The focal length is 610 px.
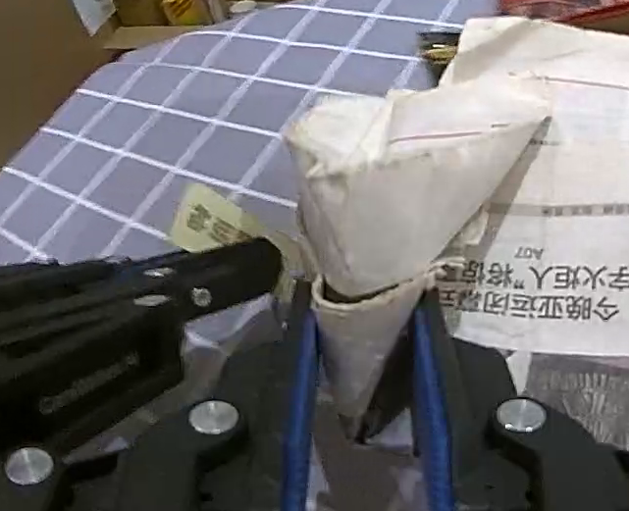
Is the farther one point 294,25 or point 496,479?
point 294,25

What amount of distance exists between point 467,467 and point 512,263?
59 mm

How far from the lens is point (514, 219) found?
0.125 metres

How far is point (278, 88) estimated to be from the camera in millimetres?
289

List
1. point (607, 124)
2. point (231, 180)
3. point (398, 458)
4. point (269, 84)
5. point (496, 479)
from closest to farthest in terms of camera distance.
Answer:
point (496, 479) < point (607, 124) < point (398, 458) < point (231, 180) < point (269, 84)

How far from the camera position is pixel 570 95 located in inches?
5.36

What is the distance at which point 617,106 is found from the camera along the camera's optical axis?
131mm

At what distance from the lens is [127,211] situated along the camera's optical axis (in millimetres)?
261

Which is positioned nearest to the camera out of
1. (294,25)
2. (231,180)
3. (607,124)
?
(607,124)

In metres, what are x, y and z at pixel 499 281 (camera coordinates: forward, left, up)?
(0.122, -0.038, -0.006)

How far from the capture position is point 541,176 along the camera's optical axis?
0.128 metres

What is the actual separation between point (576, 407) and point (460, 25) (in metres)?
0.233

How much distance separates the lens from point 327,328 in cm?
11.1

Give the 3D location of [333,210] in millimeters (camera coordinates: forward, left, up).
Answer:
(113, -3, 8)

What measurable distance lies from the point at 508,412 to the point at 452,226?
4.8 centimetres

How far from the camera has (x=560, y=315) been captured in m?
0.117

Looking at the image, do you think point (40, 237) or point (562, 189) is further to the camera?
point (40, 237)

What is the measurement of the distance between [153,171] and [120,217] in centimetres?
2.9

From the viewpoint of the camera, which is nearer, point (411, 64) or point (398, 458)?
point (398, 458)

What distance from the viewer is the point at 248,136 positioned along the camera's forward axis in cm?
27.3

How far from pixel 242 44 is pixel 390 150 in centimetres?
22.9

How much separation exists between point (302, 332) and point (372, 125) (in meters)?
0.054

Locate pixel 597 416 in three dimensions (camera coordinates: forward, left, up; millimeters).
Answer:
(108, -55, -34)
